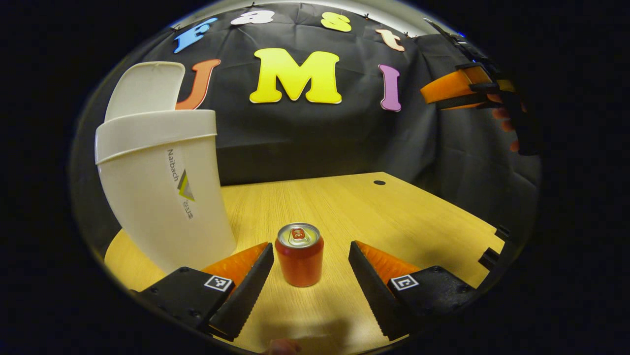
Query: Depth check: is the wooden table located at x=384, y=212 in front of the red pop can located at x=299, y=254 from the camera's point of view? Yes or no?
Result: No
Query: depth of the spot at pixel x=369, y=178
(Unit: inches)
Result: 25.5
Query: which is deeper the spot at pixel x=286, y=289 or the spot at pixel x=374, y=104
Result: spot at pixel x=374, y=104
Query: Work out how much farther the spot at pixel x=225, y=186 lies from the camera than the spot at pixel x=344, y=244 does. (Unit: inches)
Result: 11.1
